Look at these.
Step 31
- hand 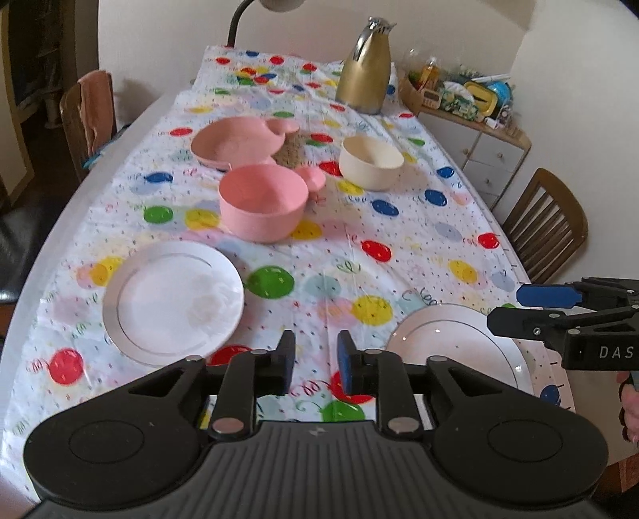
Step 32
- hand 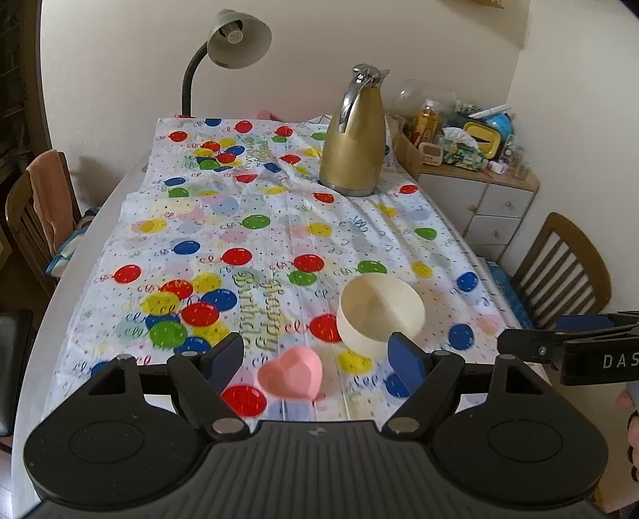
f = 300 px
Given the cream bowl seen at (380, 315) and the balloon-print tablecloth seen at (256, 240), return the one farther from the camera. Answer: the balloon-print tablecloth
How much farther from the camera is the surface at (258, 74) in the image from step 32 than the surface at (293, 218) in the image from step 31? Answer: 44.2 cm
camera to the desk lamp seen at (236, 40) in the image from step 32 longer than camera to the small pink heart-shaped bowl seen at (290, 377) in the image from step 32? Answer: yes
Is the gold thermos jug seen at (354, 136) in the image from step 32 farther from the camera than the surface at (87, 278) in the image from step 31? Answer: yes
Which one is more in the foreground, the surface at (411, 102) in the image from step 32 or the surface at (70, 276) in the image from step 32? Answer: the surface at (70, 276) in the image from step 32
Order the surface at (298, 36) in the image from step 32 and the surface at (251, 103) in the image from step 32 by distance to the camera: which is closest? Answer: the surface at (298, 36) in the image from step 32
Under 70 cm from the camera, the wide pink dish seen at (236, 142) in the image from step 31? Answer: yes
